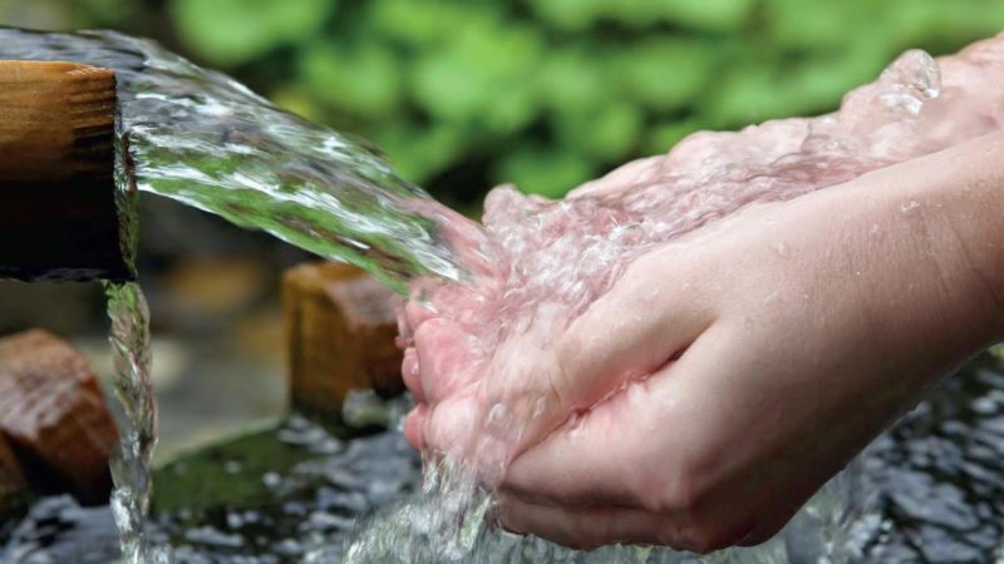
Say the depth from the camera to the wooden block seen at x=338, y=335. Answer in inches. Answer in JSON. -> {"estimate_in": 43.0}
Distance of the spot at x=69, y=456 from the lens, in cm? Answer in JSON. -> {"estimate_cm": 102.7}
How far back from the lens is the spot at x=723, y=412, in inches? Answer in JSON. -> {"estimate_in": 30.4}
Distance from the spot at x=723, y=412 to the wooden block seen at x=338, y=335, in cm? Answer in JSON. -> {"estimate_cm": 36.2}
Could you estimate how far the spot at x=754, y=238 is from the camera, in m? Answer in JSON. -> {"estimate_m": 0.788}
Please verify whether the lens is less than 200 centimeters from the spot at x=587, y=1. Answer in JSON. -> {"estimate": true}
